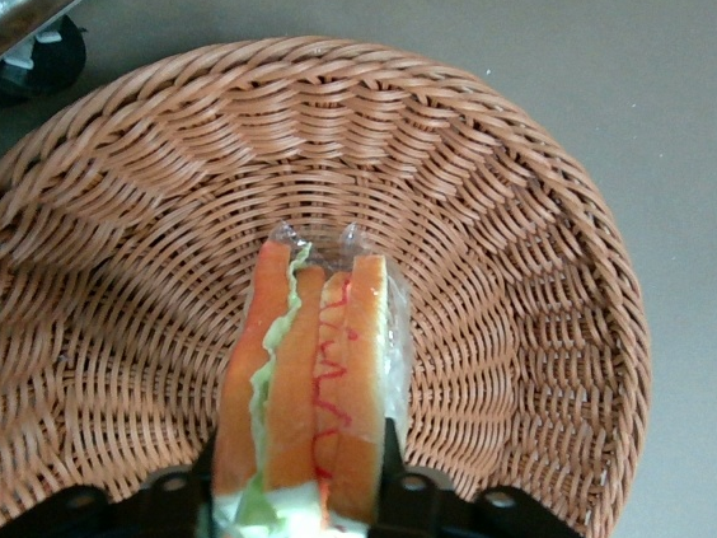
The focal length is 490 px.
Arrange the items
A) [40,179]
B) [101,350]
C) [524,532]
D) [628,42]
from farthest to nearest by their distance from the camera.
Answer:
[628,42]
[101,350]
[40,179]
[524,532]

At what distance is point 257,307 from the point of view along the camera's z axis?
0.17m

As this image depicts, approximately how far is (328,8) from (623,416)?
0.23 m

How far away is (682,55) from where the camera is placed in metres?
0.28

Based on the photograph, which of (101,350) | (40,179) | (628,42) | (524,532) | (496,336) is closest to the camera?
(524,532)

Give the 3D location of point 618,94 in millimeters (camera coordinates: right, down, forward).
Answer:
(139, -93, 269)

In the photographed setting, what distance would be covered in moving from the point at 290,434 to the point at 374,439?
0.073ft

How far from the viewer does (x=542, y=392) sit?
0.804 feet

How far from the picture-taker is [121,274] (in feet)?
0.66

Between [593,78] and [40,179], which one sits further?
[593,78]

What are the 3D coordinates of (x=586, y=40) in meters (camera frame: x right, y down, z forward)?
(0.118, -0.118, 0.261)

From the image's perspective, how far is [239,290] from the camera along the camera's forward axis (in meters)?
0.21

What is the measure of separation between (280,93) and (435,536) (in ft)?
0.49

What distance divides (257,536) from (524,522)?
0.212 ft

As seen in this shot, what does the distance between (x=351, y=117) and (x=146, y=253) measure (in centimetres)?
10.1

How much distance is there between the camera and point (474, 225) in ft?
0.77

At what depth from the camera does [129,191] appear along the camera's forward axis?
0.18m

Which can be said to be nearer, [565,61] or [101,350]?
[101,350]

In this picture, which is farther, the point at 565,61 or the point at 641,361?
the point at 565,61

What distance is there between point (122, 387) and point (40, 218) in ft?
0.26

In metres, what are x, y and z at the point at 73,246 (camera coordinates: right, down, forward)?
(-0.108, -0.009, 0.183)

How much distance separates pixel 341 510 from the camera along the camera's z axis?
0.390 feet

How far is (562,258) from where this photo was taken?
22.1 cm
